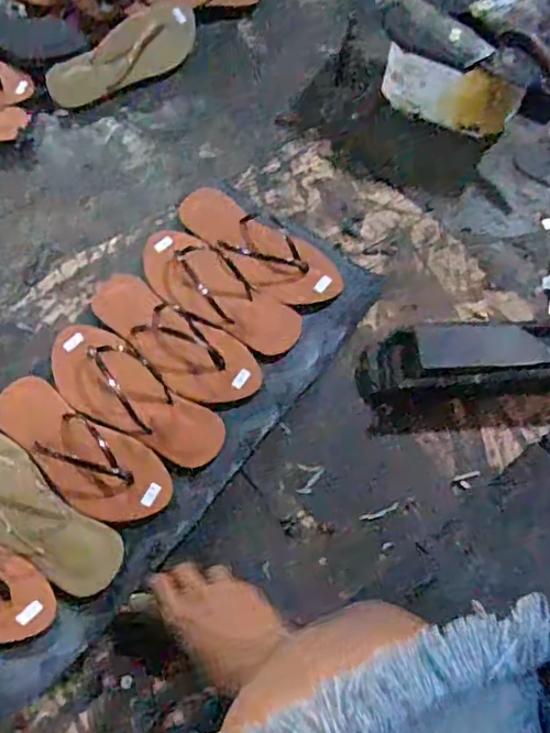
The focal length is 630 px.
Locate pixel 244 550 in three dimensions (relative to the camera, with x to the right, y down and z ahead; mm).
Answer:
(-32, 196, 672)

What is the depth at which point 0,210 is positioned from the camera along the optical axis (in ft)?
2.900

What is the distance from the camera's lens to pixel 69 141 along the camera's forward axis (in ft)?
3.045

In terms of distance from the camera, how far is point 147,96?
952 millimetres

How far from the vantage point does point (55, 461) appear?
2.237 feet

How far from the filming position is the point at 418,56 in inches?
33.28

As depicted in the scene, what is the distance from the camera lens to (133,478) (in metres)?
0.673

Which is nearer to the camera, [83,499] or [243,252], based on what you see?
[83,499]

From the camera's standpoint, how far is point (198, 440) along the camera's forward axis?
70.5 centimetres

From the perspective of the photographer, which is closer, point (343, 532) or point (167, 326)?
point (343, 532)

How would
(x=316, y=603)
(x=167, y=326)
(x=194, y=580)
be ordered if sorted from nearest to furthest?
(x=194, y=580), (x=316, y=603), (x=167, y=326)

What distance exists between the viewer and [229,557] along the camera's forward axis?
26.30 inches

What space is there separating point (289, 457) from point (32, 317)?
14.54 inches

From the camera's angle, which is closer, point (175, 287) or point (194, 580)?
point (194, 580)

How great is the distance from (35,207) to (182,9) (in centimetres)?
38.0

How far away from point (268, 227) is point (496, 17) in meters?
0.377

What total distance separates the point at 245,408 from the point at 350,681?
1.805ft

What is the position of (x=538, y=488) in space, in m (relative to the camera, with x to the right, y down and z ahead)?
(0.286, 0.132, 0.687)

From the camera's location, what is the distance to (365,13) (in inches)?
35.21

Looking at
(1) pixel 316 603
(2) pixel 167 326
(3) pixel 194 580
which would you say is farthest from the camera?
(2) pixel 167 326

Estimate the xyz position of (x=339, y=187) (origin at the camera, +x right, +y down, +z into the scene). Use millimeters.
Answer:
(88, -245, 870)

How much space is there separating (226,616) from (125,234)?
0.527m

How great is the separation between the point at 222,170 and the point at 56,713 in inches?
27.05
